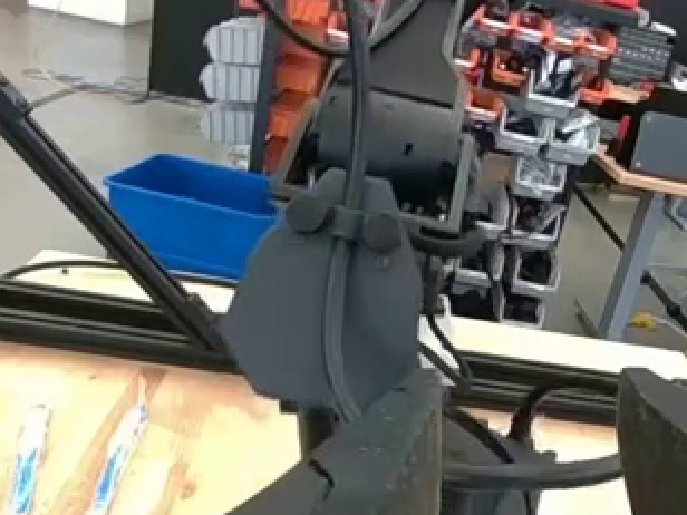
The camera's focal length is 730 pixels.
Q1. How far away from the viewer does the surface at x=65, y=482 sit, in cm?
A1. Roughly 50.4 centimeters

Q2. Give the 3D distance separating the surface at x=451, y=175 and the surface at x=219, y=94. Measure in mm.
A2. Roughly 2481 millimeters

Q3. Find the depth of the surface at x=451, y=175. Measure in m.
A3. Roughly 0.297 meters

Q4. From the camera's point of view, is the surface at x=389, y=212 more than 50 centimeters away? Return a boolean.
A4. False

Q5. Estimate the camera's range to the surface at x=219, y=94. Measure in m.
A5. Roughly 2.672 meters

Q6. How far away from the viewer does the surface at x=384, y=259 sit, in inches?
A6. Roughly 9.0 inches

